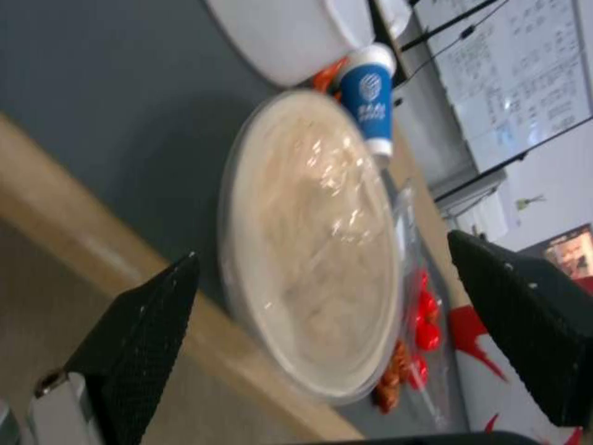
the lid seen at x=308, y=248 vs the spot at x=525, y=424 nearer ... The lid seen at x=308, y=248.
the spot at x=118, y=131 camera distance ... 16 centimetres.
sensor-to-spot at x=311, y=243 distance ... 22 centimetres.
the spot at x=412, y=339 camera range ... 39 centimetres.
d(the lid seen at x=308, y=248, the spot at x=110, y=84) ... 14 centimetres.
